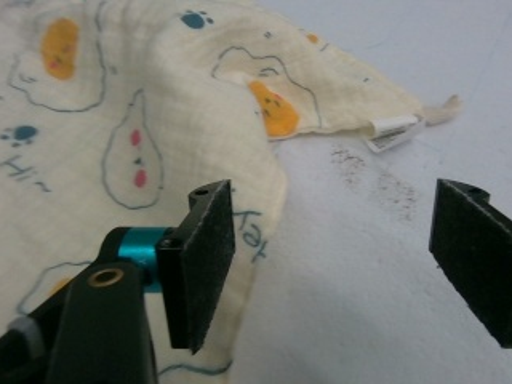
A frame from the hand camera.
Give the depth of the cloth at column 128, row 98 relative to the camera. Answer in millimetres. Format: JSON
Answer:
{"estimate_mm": 180}
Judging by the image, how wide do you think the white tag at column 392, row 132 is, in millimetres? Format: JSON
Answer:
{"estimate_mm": 14}
